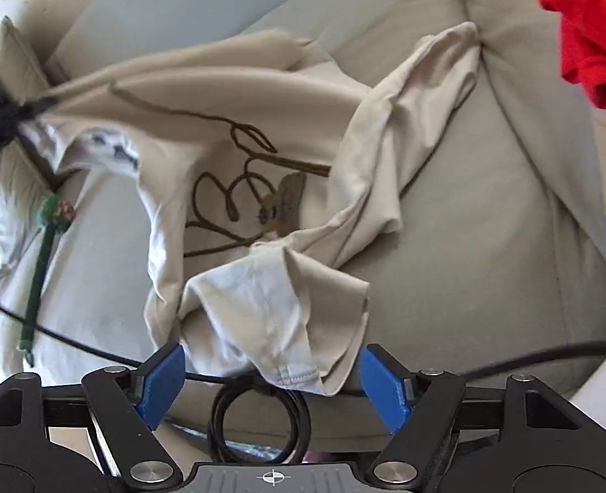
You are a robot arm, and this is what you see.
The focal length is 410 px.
Question: I'm checking: the spot at column 258, row 423 further than 52cm from the camera?
A) No B) Yes
Answer: A

Question: I'm checking: the spot at column 490, row 204 further than 9.3cm from the camera?
A) Yes B) No
Answer: A

Question: I'm checking: the spot at column 122, row 424 further than 10cm from the camera?
A) No B) Yes
Answer: A

Question: I'm checking: the spot at column 388, row 19 further than 20cm from the camera?
A) Yes B) No
Answer: A

Question: I'm checking: the spot at column 228, row 491 further than 7cm from the camera?
A) No B) Yes
Answer: A

Question: I'm checking: the spot at column 397, row 212 further than 19cm from the camera?
A) No B) Yes
Answer: B

Question: Let me know the depth of the spot at column 494, row 70.
A) 27cm B) 43cm
Answer: A

Question: I need the actual distance from the spot at column 494, row 70 to the spot at column 388, row 19, not the on-screen one.
A) 9cm B) 32cm C) 58cm D) 17cm
Answer: D

